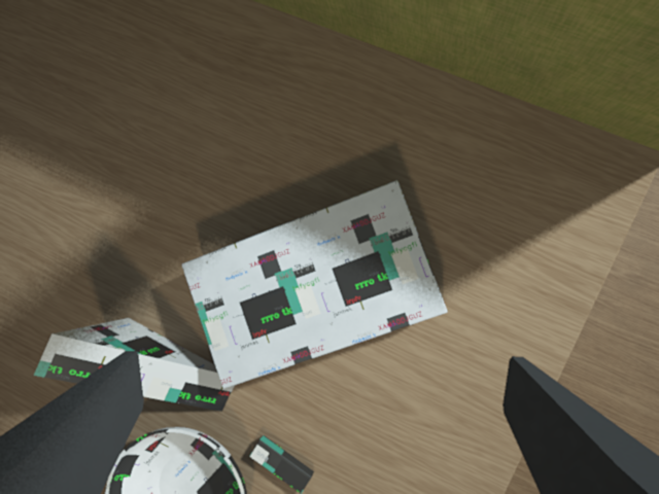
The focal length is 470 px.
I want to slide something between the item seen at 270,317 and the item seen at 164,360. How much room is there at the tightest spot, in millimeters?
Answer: Roughly 5 mm.
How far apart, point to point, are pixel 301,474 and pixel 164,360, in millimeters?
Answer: Roughly 181 mm.
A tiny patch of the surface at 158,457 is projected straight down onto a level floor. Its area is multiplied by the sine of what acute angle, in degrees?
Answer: Roughly 60°.
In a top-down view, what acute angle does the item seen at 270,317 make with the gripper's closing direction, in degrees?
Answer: Roughly 21°.
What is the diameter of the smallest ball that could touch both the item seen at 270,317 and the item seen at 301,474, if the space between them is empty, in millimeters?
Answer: Roughly 66 mm.
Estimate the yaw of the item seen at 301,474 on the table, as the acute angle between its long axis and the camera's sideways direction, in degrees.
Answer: Roughly 32°.
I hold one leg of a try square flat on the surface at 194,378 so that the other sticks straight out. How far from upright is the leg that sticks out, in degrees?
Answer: Roughly 39°.
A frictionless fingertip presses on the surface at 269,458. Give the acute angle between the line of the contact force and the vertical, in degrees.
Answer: Roughly 0°.
